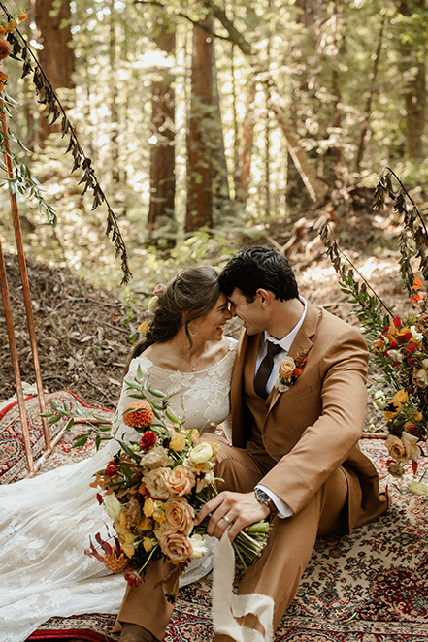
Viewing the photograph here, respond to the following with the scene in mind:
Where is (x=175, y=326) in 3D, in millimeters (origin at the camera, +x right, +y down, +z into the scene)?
(-185, 26, 2874)

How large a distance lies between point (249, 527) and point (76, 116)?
766 centimetres

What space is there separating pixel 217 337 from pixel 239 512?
102 cm

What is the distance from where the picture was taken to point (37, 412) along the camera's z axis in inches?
162

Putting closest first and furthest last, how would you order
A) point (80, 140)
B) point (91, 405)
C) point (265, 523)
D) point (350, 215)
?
point (265, 523) → point (91, 405) → point (350, 215) → point (80, 140)

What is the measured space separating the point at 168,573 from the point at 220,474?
55cm

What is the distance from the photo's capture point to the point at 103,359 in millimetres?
5235

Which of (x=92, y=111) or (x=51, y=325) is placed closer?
(x=51, y=325)

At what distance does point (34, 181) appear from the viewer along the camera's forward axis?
283cm

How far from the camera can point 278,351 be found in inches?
111

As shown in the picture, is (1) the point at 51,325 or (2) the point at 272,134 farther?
(2) the point at 272,134

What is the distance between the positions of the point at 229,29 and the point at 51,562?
698cm

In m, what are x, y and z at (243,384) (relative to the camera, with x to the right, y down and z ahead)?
(0.14, 0.31, 2.94)

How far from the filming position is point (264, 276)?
8.72 ft

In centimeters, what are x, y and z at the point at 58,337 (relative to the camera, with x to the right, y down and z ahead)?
(-139, 14, 539)

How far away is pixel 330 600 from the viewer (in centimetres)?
246

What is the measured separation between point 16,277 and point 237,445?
12.6 feet

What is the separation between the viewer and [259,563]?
2.17 m

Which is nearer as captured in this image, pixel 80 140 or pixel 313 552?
pixel 313 552

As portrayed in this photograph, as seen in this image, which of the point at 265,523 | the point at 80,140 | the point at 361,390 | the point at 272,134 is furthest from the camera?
the point at 272,134

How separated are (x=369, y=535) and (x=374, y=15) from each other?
6625 mm

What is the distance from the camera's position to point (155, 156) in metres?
9.45

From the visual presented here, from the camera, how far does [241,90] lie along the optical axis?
8.59 meters
